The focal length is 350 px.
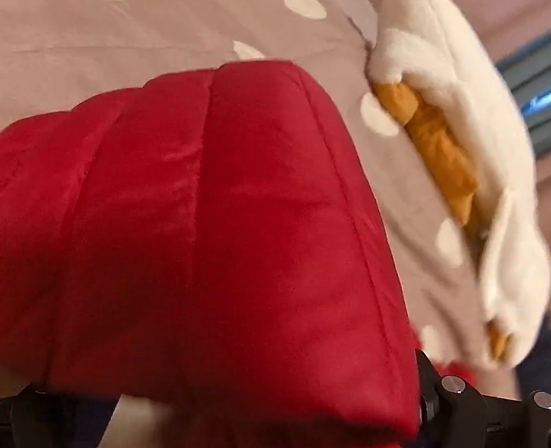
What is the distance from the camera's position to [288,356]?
6.2 centimetres

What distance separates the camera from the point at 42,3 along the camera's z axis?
0.164 meters

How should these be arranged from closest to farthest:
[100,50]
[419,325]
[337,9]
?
[100,50], [419,325], [337,9]

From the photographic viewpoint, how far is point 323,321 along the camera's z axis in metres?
0.067

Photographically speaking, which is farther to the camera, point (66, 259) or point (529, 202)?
point (529, 202)

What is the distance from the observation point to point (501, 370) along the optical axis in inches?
16.79

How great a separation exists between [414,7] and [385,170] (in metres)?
0.259

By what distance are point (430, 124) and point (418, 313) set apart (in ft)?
0.855

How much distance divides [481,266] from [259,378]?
506 mm

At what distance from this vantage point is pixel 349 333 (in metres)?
0.067

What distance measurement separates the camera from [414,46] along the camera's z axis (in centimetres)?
41.1

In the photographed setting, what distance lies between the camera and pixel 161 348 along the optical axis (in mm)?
68

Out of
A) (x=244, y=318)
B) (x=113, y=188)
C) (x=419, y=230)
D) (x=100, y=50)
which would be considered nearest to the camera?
(x=244, y=318)

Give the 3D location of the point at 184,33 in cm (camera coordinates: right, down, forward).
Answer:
(-7.7, -16.6, 26.2)

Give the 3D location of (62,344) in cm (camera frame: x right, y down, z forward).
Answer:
(-5.2, 3.0, 6.9)

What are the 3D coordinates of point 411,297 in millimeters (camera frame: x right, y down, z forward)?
(151, 81, 357)

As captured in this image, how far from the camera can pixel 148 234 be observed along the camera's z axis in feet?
0.257

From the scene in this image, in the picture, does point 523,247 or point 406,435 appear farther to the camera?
point 523,247

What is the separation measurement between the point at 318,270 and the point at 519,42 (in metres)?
1.247

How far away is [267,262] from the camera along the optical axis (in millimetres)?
71

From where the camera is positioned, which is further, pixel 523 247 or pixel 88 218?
pixel 523 247

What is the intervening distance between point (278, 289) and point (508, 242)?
1.700 feet

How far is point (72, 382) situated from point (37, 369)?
0.015 m
